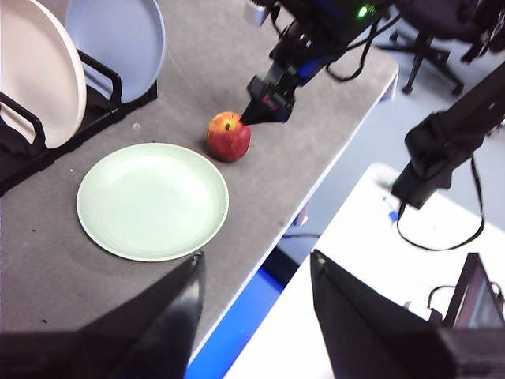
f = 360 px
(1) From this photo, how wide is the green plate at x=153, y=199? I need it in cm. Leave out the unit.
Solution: 20.0
